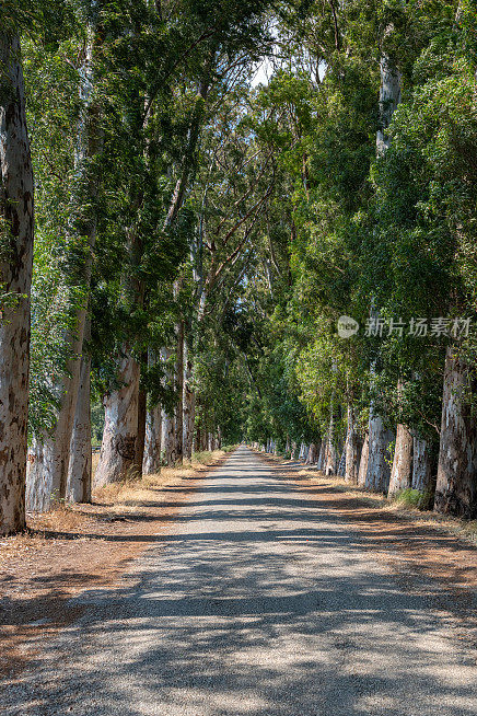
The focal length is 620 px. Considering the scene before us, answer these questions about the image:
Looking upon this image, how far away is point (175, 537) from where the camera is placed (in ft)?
34.8

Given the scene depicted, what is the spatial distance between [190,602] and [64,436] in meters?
6.43

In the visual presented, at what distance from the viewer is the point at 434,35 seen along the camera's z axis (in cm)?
1546

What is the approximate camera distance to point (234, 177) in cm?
3023

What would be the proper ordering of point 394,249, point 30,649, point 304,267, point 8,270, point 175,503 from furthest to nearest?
point 304,267 > point 175,503 > point 394,249 > point 8,270 > point 30,649

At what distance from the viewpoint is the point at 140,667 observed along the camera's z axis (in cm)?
459

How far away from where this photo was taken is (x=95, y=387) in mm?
16460

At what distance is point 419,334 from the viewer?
13180mm

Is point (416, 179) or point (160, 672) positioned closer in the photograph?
point (160, 672)

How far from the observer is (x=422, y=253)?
12129mm

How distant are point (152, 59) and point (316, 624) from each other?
13600 millimetres

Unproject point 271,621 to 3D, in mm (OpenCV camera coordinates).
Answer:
(299, 2379, 5730)

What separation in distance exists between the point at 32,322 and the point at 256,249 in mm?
28448

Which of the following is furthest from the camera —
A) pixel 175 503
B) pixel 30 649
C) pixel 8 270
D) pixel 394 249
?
pixel 175 503

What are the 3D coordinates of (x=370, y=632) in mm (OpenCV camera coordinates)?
(1131, 2353, 5474)

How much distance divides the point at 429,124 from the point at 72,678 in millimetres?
11739

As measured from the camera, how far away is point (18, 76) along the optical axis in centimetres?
896

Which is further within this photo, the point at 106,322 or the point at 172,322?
the point at 172,322

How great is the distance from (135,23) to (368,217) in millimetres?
7801

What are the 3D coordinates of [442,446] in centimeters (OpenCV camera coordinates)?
(445, 191, 1373)

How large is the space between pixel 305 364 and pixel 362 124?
360 inches

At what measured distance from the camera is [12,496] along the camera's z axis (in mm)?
8950

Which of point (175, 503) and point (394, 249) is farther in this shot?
point (175, 503)
